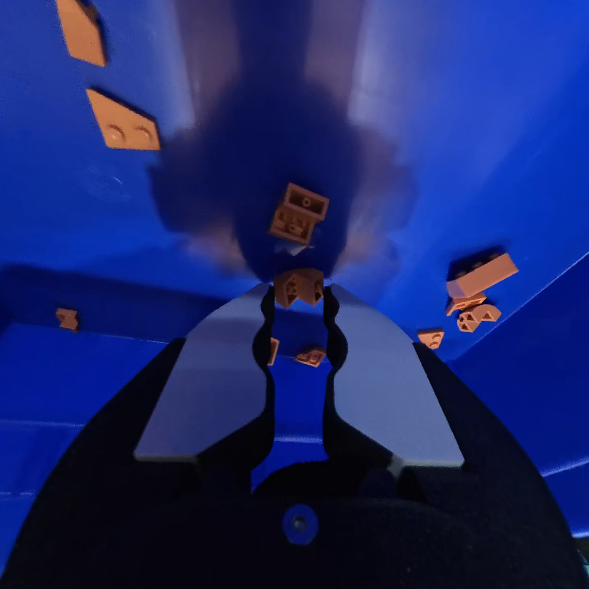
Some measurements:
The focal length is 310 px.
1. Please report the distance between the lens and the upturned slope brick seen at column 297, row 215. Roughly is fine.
roughly 0.12 metres
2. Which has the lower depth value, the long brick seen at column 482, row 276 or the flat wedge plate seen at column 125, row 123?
the flat wedge plate
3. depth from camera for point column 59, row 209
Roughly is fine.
roughly 0.12 metres
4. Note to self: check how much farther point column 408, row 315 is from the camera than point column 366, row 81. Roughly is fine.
roughly 0.08 metres
